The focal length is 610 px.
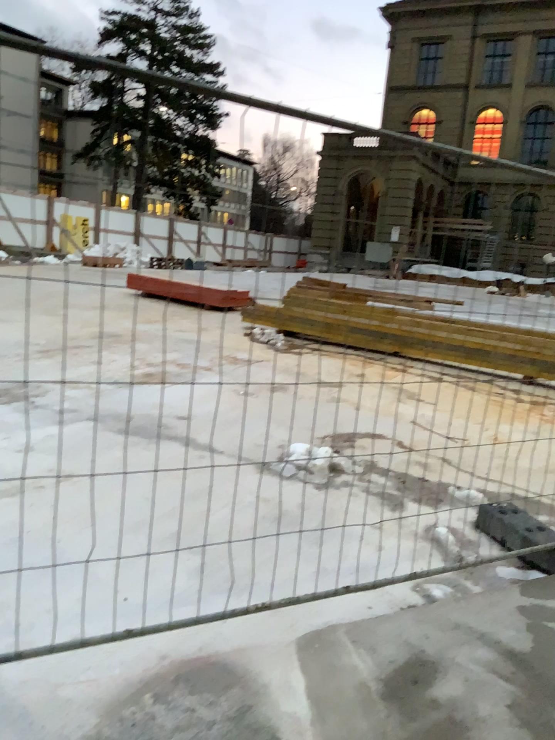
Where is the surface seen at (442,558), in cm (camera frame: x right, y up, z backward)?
(87, -103, -322)

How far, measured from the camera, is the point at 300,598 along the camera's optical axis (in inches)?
105

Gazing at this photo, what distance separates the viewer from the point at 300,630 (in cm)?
249

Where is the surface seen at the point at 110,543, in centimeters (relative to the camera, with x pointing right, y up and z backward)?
(-79, -86, -289)

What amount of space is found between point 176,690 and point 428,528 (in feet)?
6.20

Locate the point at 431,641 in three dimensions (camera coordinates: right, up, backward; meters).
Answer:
(0.62, -1.13, -2.47)

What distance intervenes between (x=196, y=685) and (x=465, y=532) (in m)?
1.97

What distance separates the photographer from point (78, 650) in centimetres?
220

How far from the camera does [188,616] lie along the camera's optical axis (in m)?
2.41

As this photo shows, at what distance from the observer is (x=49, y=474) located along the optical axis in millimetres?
3686

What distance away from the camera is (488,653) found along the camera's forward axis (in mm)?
2422

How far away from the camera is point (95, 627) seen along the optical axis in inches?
94.0

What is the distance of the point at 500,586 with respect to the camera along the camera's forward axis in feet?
9.71

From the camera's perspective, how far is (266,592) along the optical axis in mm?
2592
